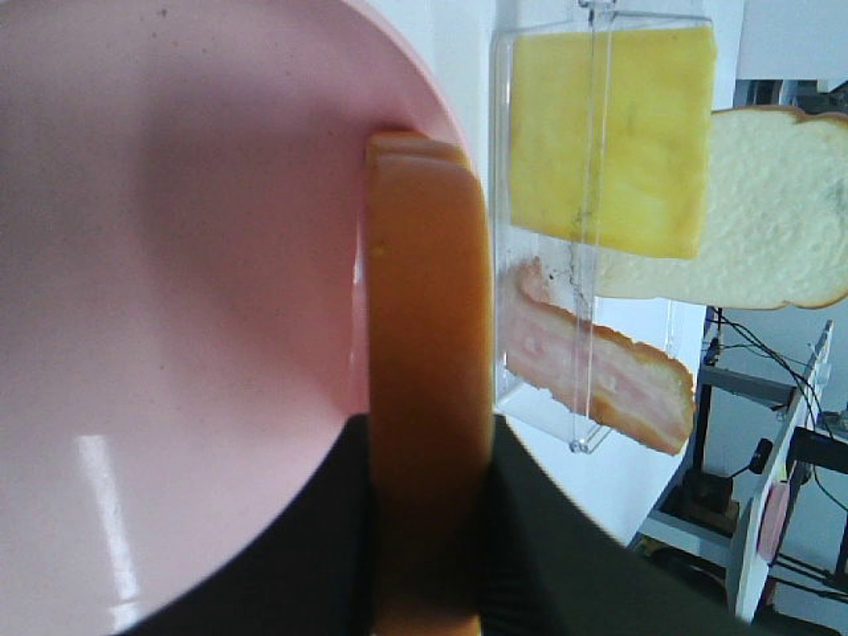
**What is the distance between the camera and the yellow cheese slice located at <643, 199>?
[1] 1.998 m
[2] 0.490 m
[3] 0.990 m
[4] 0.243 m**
4

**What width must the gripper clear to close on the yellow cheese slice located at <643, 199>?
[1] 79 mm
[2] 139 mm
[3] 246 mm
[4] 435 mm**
1

